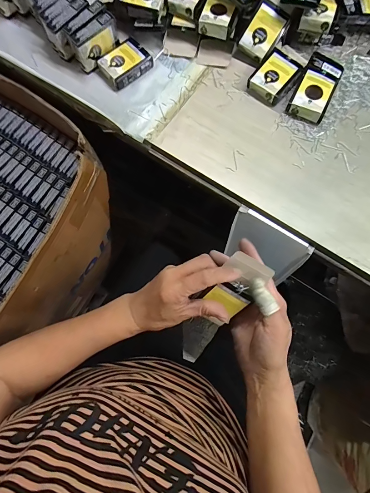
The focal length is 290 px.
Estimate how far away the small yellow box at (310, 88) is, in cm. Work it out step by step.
Edges: (330, 58), (300, 120)
True size ~ 10.4 cm
Apparent size = sqrt((330 - 300)**2 + (120 - 58)**2) = 69 px
Distance from the camera = focal length * true size / apparent size = 290 * 10.4 / 69 = 43.7 cm
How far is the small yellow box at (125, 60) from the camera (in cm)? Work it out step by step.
Edges: (105, 78), (145, 49)
True size ~ 7.8 cm
Apparent size = sqrt((145 - 105)**2 + (78 - 49)**2) = 49 px
Distance from the camera = focal length * true size / apparent size = 290 * 7.8 / 49 = 46.2 cm
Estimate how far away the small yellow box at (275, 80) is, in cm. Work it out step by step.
Edges: (292, 59), (258, 98)
True size ~ 8.0 cm
Apparent size = sqrt((292 - 258)**2 + (98 - 59)**2) = 52 px
Distance from the camera = focal length * true size / apparent size = 290 * 8.0 / 52 = 44.6 cm
